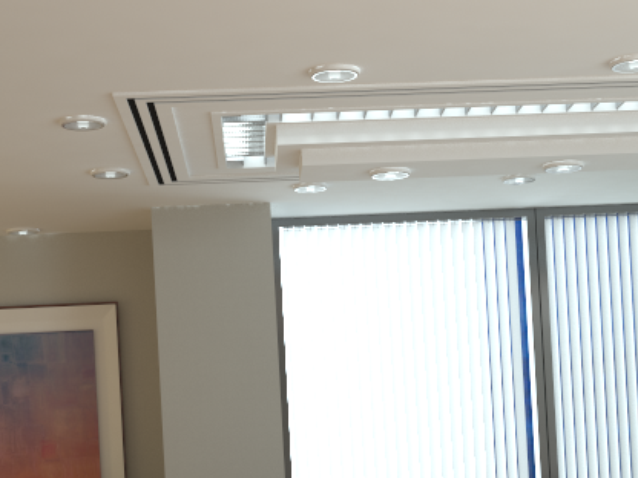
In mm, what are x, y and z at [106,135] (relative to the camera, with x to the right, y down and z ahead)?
(-1078, -515, 7052)

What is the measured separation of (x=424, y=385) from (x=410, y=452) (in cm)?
51

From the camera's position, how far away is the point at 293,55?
5.79 m

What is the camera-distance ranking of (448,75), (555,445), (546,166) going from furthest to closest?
(555,445)
(546,166)
(448,75)

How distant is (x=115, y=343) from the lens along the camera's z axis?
32.4ft

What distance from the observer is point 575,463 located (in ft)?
32.2

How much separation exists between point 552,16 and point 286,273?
4.73 metres

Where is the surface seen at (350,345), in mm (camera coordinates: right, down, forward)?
(229, 775, 9826)

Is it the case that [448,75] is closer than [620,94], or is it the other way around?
[448,75]

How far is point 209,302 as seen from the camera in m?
9.06

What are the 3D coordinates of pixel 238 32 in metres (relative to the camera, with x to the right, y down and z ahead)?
(-0.31, -0.79, 5.45)

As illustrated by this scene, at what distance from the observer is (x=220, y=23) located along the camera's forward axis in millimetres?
5321

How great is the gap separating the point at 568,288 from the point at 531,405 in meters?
0.90

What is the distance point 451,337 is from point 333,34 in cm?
470

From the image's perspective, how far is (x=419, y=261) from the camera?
9.93 metres

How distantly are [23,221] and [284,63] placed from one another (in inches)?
160

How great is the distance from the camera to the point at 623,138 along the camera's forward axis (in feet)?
23.7

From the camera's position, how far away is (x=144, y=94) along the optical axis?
6.24m

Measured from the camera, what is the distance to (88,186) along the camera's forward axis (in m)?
8.33

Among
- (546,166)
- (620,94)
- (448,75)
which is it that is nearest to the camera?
(448,75)

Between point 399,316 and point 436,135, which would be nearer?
point 436,135

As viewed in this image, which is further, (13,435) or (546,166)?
(13,435)

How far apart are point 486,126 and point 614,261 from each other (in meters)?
3.32
